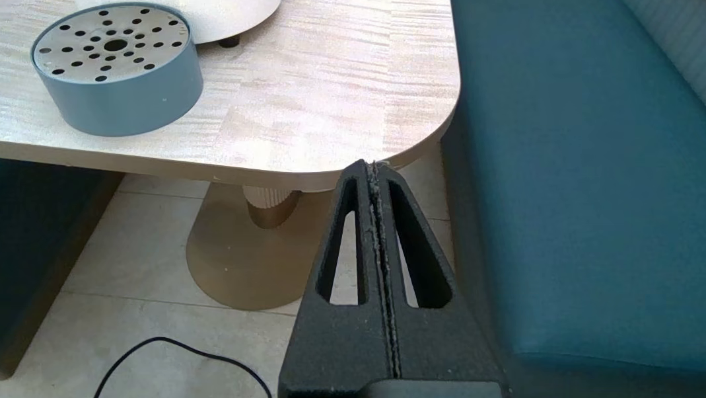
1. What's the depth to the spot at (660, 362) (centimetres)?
54.2 centimetres from the camera.
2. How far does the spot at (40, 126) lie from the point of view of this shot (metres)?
Close to 0.325 metres.
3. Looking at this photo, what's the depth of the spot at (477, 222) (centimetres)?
It's roughly 72.3 centimetres from the lens.
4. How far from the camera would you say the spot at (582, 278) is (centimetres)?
Looks like 59.1 centimetres.
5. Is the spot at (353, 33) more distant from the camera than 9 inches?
yes
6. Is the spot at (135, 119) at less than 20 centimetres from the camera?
no
